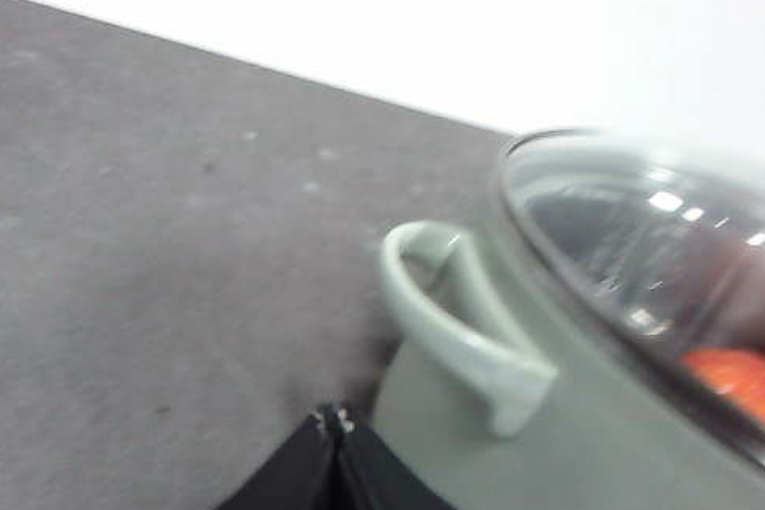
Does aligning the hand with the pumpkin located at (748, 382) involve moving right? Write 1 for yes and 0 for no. 1
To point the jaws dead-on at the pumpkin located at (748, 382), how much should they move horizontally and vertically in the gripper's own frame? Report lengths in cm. 16.6 centimeters right and 6.7 centimeters down
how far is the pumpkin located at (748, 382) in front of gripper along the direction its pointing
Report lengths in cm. Approximately 14.1 centimeters
